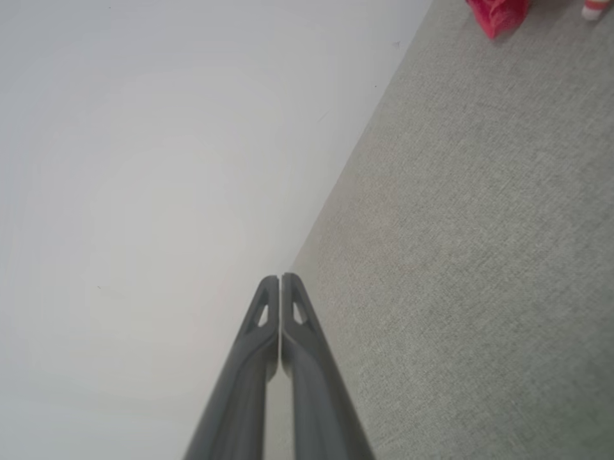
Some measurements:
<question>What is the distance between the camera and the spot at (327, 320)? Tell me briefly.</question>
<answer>Roughly 30.0 cm from the viewpoint.</answer>
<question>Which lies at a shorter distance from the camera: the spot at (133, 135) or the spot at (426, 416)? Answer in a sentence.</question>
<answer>The spot at (426, 416) is closer.</answer>
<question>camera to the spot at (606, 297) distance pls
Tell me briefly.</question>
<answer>Maybe 12.5 cm.</answer>
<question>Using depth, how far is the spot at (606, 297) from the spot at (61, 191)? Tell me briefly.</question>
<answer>Roughly 64.7 cm in a straight line.</answer>
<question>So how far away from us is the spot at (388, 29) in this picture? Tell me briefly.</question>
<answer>Depth: 50.1 cm.</answer>
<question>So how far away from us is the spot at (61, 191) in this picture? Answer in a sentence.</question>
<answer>The camera is 48.9 cm from the spot at (61, 191).</answer>
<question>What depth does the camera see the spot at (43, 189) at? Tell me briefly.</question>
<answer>48.2 cm or so.</answer>
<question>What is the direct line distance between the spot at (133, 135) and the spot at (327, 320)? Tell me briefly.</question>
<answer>40.1 cm</answer>
